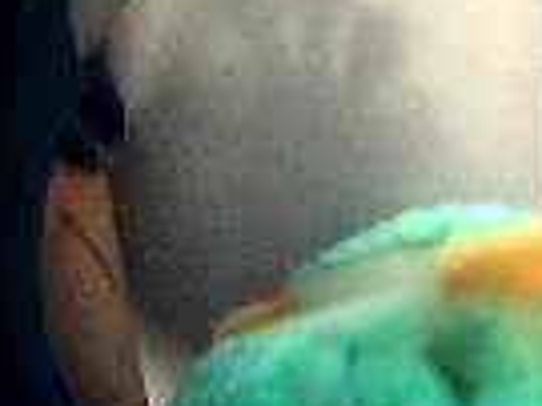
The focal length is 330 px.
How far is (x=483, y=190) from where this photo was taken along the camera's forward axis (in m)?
0.05

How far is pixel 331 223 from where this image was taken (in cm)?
6.1

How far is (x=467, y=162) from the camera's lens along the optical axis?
5.3 cm

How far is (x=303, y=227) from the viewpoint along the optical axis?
0.206ft

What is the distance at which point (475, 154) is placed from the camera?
53 millimetres

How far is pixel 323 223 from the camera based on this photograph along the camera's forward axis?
0.202 ft
